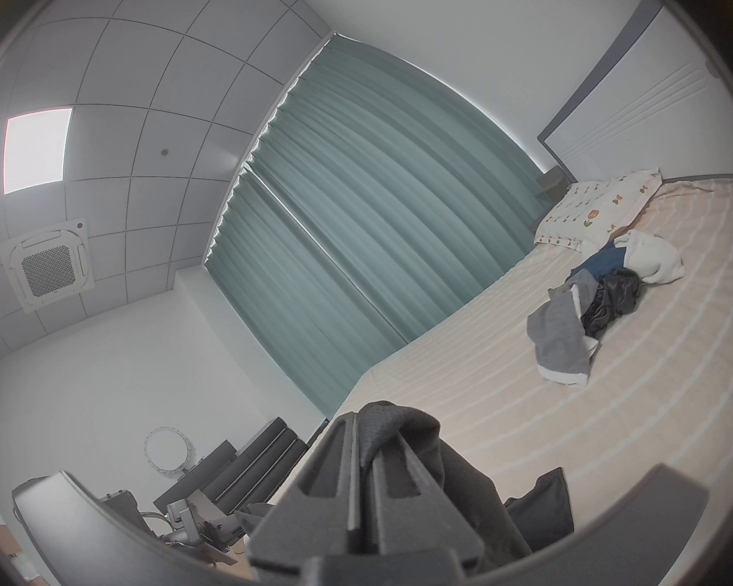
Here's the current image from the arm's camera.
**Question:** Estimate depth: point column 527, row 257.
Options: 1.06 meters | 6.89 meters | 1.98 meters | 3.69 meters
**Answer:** 1.06 meters

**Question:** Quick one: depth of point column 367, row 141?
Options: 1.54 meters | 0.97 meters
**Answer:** 1.54 meters

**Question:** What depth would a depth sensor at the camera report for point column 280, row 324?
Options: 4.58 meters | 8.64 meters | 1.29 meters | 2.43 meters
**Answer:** 2.43 meters

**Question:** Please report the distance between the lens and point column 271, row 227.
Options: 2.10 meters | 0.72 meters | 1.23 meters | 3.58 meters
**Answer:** 2.10 meters

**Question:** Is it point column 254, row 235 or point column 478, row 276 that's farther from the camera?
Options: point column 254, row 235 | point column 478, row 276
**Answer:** point column 254, row 235

